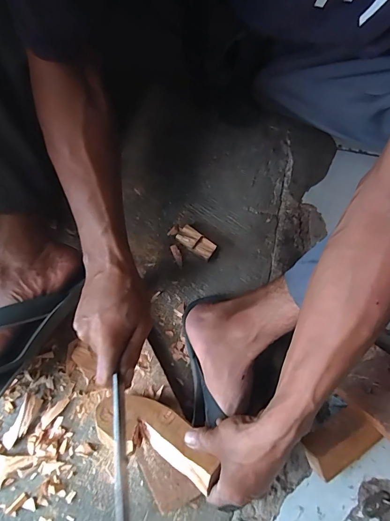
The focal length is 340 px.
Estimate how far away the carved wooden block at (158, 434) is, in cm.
42.2
